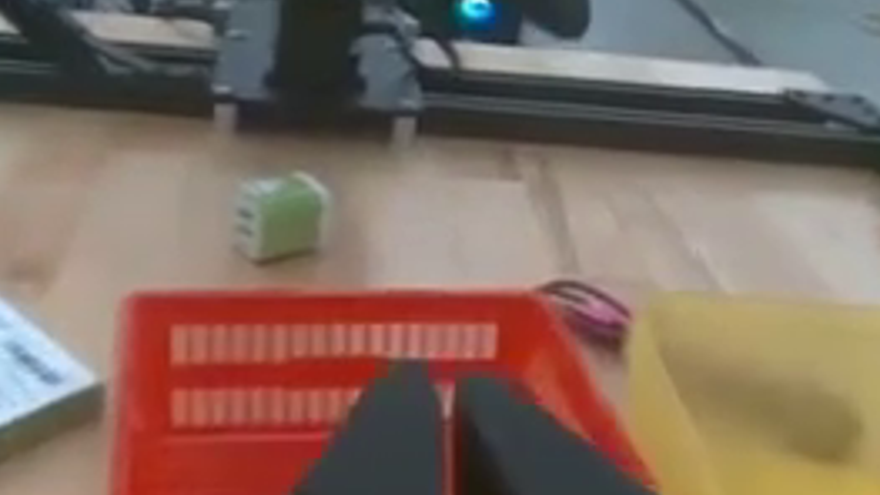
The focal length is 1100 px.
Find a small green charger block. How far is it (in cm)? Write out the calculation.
Position in the image: (282, 209)
Opposite edges: (236, 225), (328, 208)
Span in pixels = √((328 - 236)² + (225 - 208)²) = 94 px
Actual span ≈ 4.4 cm
Distance from the camera = focal length × actual span / span in pixels = 1100 × 4.4 / 94 = 51.5 cm
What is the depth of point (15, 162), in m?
0.593
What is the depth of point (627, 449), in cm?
33.6
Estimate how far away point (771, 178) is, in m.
0.682
